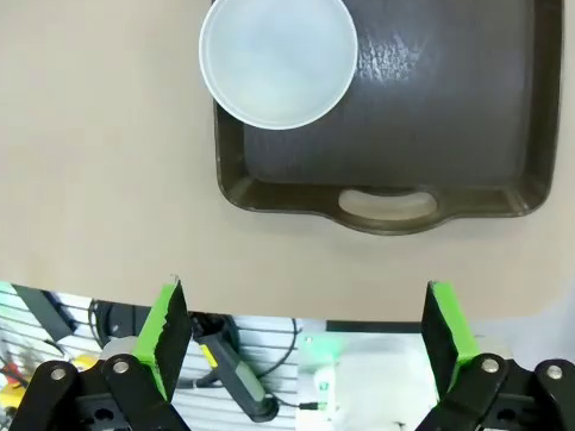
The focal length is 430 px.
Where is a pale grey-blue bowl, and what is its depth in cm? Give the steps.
Position in the image: (279, 49)
Edges: (199, 50), (357, 50)
Span in the image = 357 - 199 = 158 px
True span ~ 11.7 cm
Distance = focal length * true span / span in the image = 430 * 11.7 / 158 = 31.8 cm
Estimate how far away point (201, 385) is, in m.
0.62
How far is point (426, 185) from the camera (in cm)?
36.4
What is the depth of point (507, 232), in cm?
37.2
